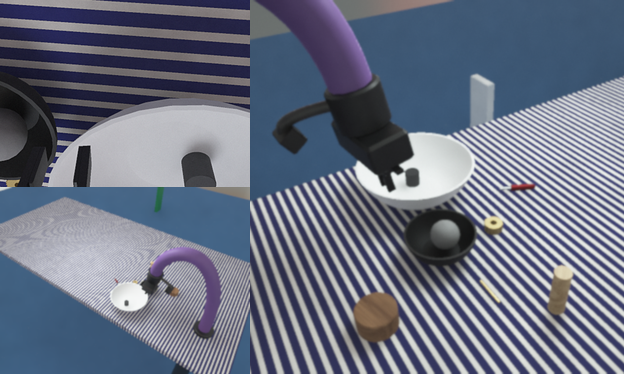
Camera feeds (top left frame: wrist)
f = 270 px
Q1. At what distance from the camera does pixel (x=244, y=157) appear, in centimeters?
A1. roughly 21.7 centimeters

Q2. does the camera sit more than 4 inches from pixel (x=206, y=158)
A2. yes

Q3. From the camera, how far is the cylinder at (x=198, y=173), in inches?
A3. roughly 8.1 inches

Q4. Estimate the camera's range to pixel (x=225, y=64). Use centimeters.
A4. roughly 18.4 centimeters

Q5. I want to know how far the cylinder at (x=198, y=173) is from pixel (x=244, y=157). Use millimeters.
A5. roughly 42 millimeters

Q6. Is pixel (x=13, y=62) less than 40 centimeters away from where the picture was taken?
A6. yes

